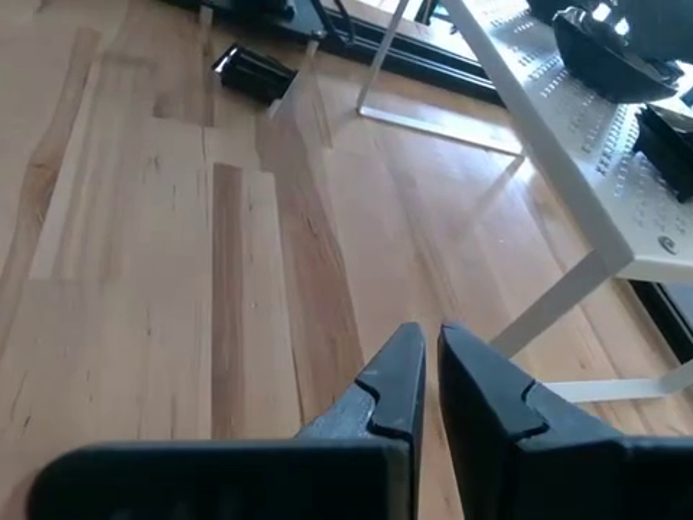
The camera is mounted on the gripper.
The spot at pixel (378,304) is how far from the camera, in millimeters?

319 millimeters

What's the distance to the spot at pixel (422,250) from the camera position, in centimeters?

37.1 centimeters

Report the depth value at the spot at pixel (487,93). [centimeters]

60.2 centimeters

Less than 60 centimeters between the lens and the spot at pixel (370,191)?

yes

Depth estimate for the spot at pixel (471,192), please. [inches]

17.8 inches

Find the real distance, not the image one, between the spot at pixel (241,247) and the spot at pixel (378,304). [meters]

0.098 meters

